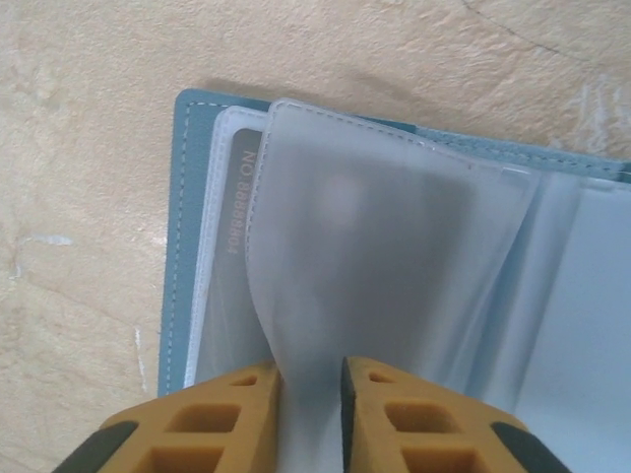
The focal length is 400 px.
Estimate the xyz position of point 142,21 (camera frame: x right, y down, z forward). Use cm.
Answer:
(-4.5, -5.5, 10.1)

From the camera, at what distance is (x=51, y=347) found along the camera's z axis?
13.2 centimetres

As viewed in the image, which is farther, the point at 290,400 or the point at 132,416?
the point at 290,400

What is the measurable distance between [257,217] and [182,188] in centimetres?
2.8

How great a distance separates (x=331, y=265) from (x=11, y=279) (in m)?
0.11

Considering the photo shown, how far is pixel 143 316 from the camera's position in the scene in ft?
0.40

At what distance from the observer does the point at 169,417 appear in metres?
0.07

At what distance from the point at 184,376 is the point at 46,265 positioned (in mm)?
57

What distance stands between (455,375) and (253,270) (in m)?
0.06

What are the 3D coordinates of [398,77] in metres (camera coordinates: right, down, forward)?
(0.019, -0.037, 0.092)

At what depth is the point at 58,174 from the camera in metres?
0.12

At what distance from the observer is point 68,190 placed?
0.12 metres

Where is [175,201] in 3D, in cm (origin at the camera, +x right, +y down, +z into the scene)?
(-3.8, -0.9, 10.7)

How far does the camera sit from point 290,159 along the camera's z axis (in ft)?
0.28

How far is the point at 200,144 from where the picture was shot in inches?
3.86

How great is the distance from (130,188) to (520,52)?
0.10 meters

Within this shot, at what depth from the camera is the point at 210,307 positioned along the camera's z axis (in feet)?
0.33

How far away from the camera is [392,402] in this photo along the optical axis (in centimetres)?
7.1

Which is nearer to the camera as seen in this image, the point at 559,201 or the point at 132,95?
the point at 559,201
